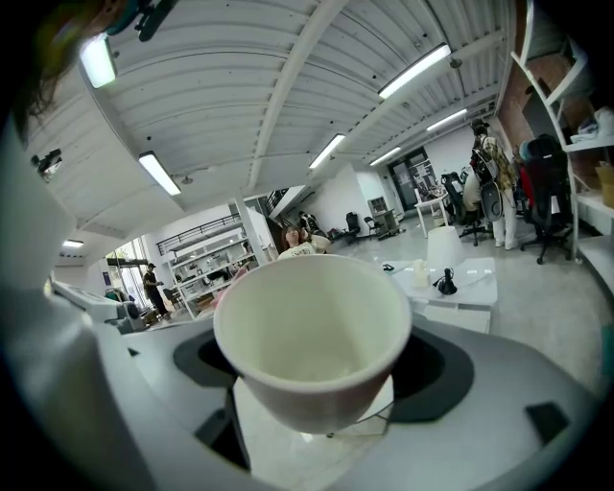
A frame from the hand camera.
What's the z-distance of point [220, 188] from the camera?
326.7 centimetres
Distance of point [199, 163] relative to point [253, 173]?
125.7 centimetres
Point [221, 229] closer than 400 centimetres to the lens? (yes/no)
yes
